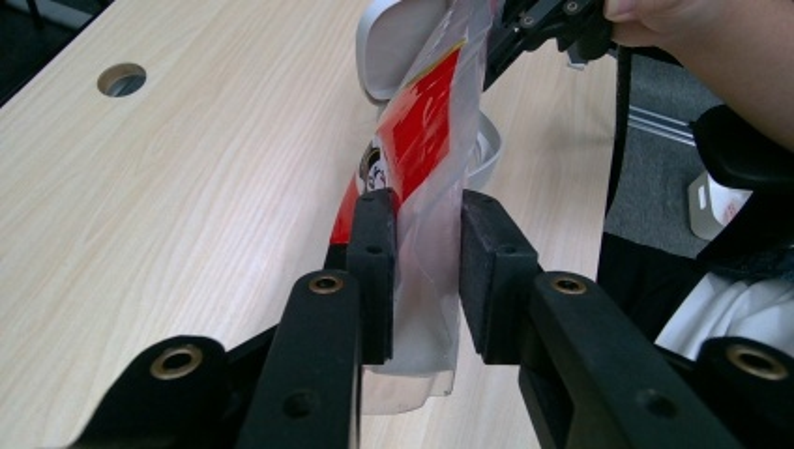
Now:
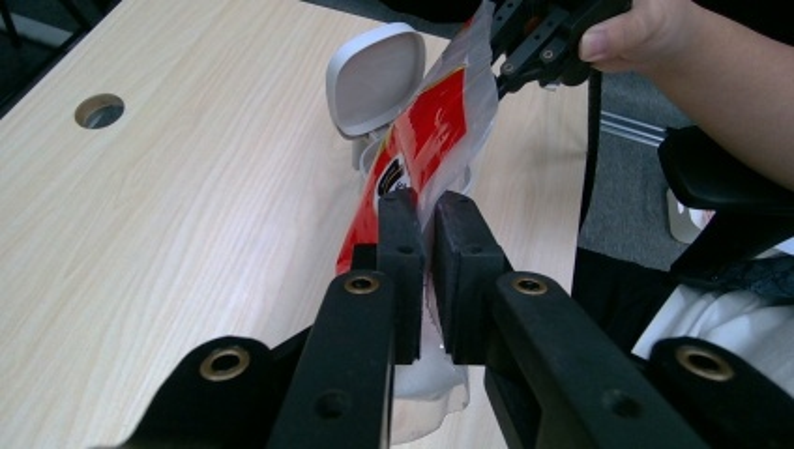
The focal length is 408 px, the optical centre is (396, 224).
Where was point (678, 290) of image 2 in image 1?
[707, 279]
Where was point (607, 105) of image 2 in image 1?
[631, 96]
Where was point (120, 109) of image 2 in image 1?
[143, 78]
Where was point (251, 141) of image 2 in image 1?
[273, 112]
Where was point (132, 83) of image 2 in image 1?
[154, 52]
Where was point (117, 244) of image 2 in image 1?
[137, 210]
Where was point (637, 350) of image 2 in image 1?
[662, 340]
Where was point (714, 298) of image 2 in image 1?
[746, 286]
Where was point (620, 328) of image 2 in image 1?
[644, 315]
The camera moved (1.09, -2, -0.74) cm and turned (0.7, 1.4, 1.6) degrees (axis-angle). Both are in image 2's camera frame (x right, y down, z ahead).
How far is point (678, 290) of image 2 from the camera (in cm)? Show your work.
In image 1: (707, 279)
Lens distortion: small
Corrected for the turn = (707, 279) rotated by (-0.7, -1.4, -1.6) degrees = (693, 275)
Parallax in x = 693 - 678 = 15 px
Pixels from centre = 693 - 396 = 297 px
Depth = (focal length * move right - pixels from centre * move ahead) / parallax = (408 * 1.09 - 297 * (-0.74)) / 15 = (444.72 - (-219.78)) / 15 = 664.5 / 15 = 44.3 cm
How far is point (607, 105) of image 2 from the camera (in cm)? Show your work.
In image 1: (631, 96)
Lens distortion: small
Corrected for the turn = (631, 96) rotated by (-0.7, -1.4, -1.6) degrees = (614, 97)
Parallax in y = 97 - 105 = -8 px, too small to triangulate
Depth: about 130.1 cm
